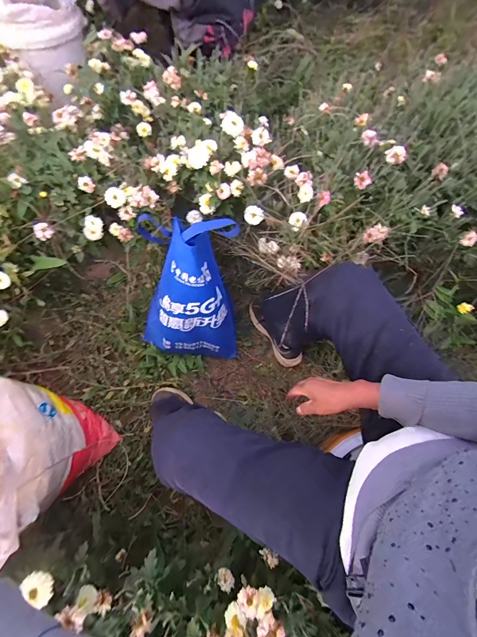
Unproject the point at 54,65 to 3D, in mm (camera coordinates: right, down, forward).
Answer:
(-602, -827, 938)

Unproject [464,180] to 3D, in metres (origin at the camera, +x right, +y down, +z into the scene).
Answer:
(0.501, -0.305, 0.635)

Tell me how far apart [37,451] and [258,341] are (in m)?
0.638

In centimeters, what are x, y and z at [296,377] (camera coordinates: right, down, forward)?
(18.1, 18.4, 89.4)

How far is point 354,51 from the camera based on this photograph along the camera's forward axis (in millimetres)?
1383

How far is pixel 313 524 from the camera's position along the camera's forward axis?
43.9 cm

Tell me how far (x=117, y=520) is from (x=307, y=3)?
211.9 cm

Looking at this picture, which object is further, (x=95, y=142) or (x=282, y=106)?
(x=282, y=106)

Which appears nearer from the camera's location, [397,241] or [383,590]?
[383,590]

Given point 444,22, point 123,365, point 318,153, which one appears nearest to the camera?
point 318,153

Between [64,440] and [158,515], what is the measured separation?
1.151 ft

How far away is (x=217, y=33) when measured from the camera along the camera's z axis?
0.960 meters

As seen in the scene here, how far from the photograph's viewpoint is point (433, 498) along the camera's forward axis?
0.942ft

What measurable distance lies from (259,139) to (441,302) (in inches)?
23.57

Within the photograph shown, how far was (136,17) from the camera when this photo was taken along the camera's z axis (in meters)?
1.541

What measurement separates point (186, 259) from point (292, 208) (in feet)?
0.889

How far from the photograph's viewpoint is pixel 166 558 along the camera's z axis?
2.432 feet

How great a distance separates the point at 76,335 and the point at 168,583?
2.396 feet

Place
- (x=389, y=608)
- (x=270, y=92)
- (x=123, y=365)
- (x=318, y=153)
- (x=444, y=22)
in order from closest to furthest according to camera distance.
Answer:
(x=389, y=608) → (x=318, y=153) → (x=123, y=365) → (x=270, y=92) → (x=444, y=22)

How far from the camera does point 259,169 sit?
2.060ft

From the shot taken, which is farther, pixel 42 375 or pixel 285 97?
pixel 285 97

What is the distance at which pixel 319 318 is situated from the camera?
1.807ft

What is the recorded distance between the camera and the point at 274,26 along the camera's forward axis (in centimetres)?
132.4
